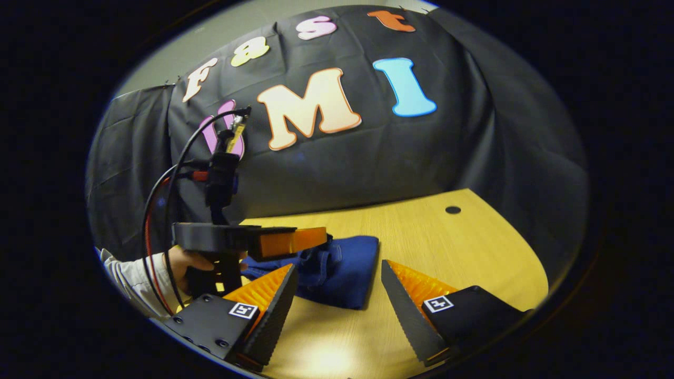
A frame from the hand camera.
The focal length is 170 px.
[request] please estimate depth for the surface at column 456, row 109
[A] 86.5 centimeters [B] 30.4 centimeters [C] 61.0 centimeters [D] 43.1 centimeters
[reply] [D]
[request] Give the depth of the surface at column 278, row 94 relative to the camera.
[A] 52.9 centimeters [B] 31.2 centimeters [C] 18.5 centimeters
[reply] [A]
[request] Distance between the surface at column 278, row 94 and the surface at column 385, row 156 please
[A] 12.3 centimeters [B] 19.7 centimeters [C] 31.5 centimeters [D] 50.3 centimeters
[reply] [D]
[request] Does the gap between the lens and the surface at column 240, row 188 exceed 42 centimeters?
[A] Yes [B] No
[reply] [A]
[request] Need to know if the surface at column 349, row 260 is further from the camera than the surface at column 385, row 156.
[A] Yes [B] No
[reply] [B]
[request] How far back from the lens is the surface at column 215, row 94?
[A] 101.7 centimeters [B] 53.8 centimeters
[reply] [B]
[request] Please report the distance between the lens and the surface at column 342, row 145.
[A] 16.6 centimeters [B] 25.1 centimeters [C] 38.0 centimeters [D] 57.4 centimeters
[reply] [D]
